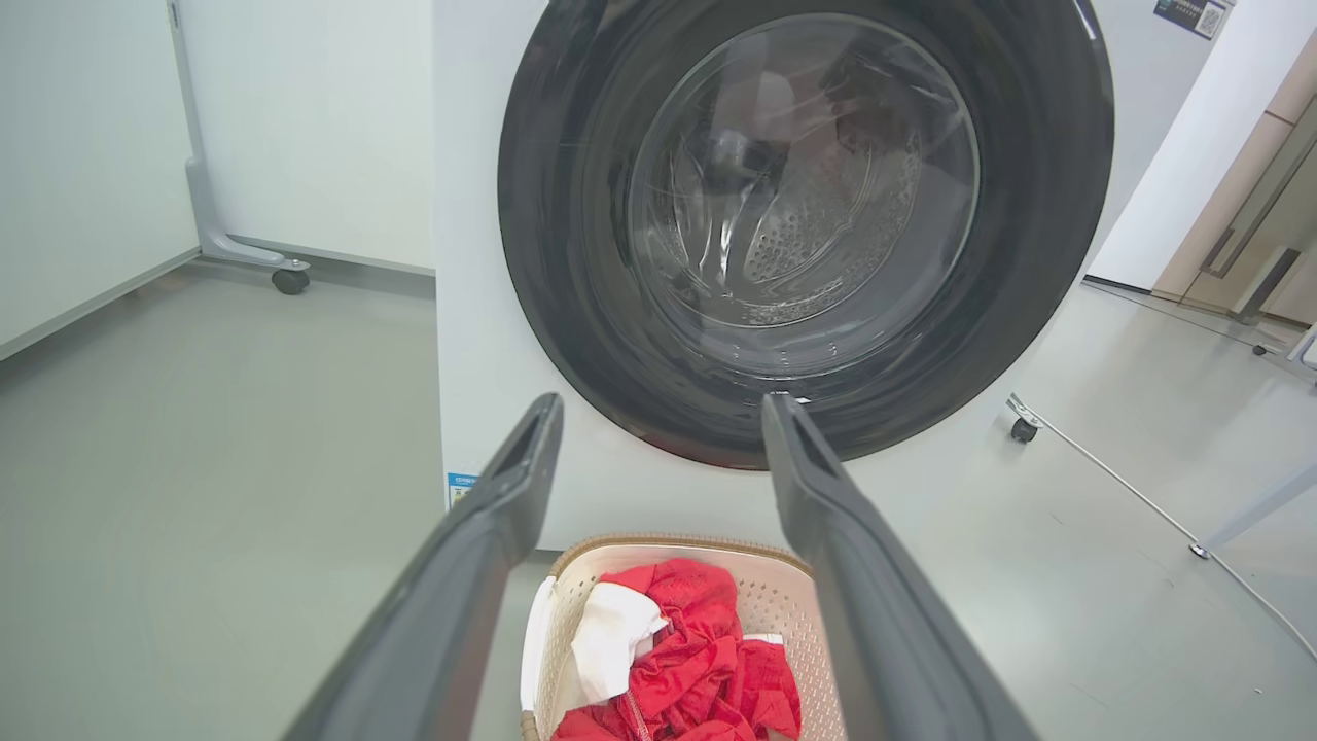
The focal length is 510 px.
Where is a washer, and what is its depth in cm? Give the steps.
Pixel: (770, 188)
Endpoints: (437, 274), (1080, 274)
Size in pixels = 1080 − 437 = 643 px
Actual size ≈ 58.2 cm
Distance = focal length × actual size / size in pixels = 510 × 58.2 / 643 = 46.2 cm
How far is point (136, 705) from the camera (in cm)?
44.7
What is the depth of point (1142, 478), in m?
1.250
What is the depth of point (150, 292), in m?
1.029
